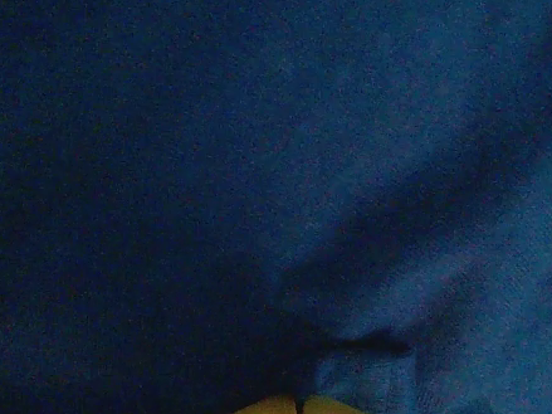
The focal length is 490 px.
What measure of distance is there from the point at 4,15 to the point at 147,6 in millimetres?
18

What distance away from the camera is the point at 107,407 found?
0.290 ft

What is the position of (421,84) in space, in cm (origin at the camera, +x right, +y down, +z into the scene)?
(2.4, -2.0, 8.0)

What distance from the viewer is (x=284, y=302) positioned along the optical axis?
0.293 feet

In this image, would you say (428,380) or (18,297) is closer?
(18,297)

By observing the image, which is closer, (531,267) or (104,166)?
(104,166)

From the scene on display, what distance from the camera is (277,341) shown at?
9.2cm

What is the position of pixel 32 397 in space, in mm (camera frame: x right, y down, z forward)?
(-43, 33, 84)

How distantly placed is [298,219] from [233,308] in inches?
0.79

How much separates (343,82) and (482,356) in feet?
0.222

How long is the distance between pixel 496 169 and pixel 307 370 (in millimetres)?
52

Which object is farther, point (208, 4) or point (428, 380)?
point (428, 380)

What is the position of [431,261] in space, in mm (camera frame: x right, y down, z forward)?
(30, 10, 92)

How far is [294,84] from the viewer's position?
76 millimetres

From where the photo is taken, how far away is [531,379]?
11.1cm

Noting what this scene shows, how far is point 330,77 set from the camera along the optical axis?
0.251ft

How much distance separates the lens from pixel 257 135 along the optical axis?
0.253 feet

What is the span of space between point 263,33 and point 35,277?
0.051 meters

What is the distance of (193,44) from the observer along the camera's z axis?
7.0 cm

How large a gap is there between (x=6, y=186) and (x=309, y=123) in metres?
0.046

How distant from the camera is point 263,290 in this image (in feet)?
0.287
